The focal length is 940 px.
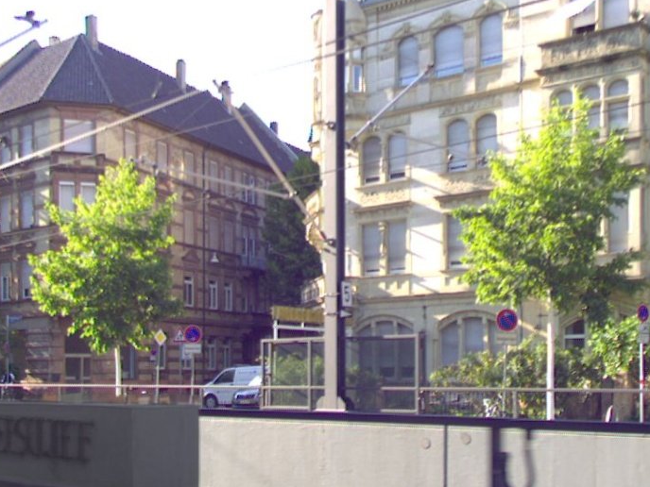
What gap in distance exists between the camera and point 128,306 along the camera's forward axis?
1228 inches

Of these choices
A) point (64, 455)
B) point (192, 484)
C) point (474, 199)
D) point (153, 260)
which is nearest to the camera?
point (192, 484)

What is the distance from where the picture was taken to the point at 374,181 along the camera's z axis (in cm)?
3782

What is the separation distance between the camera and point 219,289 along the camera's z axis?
6119cm

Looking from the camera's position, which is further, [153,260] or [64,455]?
[153,260]

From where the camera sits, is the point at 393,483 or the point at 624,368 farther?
the point at 624,368

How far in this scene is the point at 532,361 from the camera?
26339mm

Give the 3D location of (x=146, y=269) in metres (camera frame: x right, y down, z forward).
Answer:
(-6.03, 0.87, 32.00)

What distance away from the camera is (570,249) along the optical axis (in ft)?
69.1

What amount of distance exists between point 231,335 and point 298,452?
158ft

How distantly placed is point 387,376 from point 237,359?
49648 millimetres

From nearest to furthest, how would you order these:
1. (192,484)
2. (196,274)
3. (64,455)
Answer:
(192,484), (64,455), (196,274)

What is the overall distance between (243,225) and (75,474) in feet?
154

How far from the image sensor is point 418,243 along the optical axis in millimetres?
35942

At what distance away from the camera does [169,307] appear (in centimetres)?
3139

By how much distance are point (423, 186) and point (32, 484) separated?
21.2m

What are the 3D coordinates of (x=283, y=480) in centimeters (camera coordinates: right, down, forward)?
(-65, 359, 1440)

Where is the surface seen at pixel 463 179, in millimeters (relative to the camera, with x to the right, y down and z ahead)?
(5057, -2220, 34992)

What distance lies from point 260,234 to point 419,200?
31.3m

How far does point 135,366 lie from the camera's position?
52.9 meters

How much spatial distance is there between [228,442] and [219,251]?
46743 mm

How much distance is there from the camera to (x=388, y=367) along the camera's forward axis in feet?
45.7

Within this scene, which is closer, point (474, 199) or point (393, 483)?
point (393, 483)
